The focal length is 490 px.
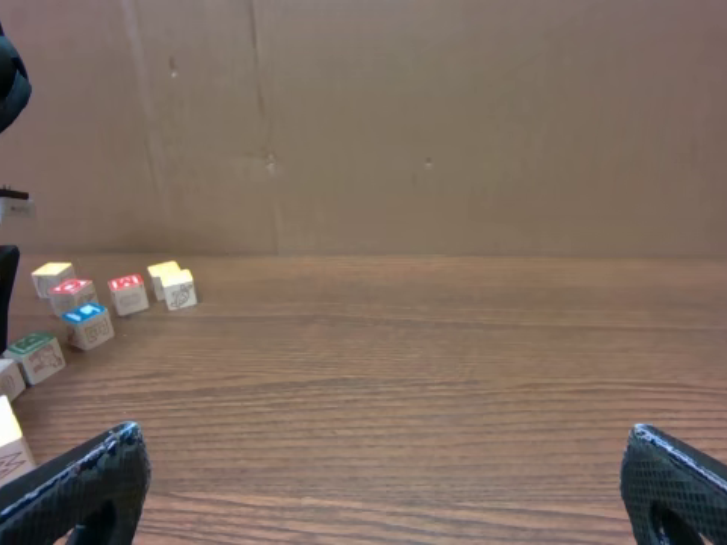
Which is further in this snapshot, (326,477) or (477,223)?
(477,223)

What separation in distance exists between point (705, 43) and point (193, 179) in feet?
1.934

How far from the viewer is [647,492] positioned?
0.084 meters

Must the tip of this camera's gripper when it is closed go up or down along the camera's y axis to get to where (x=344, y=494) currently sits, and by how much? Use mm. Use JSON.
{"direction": "down", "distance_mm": 104}

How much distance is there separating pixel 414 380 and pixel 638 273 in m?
0.332

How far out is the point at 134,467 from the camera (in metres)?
0.092

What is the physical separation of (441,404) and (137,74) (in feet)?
1.626

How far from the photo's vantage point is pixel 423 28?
0.513 m

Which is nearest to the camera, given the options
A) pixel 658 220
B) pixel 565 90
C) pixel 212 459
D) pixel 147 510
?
pixel 147 510

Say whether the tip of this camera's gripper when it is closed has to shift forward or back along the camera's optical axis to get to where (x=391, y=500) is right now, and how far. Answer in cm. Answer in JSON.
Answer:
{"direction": "forward", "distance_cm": 20.4}

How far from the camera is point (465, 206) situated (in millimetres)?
594

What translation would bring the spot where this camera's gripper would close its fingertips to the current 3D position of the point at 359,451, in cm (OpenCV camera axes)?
(-0.6, 8.8, 24.1)

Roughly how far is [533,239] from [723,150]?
0.226 meters

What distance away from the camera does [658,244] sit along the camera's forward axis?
0.590m

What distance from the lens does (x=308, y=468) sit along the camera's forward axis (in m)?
0.325

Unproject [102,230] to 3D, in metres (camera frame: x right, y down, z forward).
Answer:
(-0.348, -0.056, 0.665)

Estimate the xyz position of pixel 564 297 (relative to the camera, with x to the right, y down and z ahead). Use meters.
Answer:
(0.214, 0.027, 0.514)

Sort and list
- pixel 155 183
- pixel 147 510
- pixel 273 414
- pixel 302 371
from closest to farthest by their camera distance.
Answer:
pixel 147 510
pixel 273 414
pixel 302 371
pixel 155 183

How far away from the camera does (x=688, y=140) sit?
53.1 cm

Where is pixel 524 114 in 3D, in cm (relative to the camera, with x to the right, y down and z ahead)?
(18.0, -17.6, 53.9)

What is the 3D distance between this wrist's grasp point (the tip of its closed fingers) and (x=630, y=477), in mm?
47

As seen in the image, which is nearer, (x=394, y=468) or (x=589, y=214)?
(x=394, y=468)

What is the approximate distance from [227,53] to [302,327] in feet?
1.036

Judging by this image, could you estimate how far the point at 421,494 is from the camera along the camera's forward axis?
303 mm

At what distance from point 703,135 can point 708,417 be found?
13.33 inches

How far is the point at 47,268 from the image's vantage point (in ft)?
1.805

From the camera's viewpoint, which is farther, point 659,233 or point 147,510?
point 659,233
